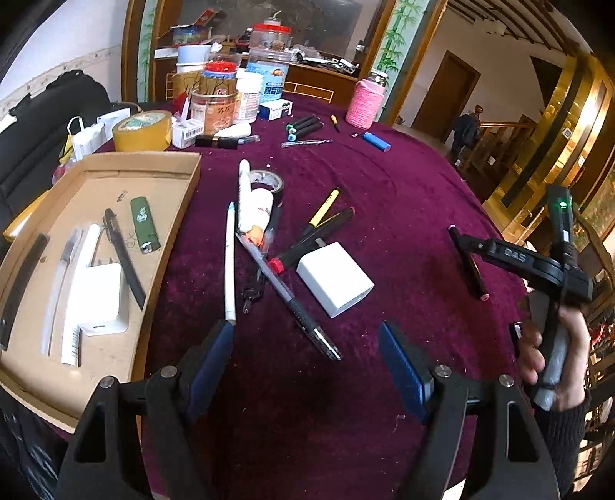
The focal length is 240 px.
What's the camera depth reading for point <231, 417>?
0.134 m.
dist point <466, 204> to point <231, 417>?
0.630 m.
Which is the more faraway one, point <273, 243> or point <265, 272>?
Point <273, 243>.
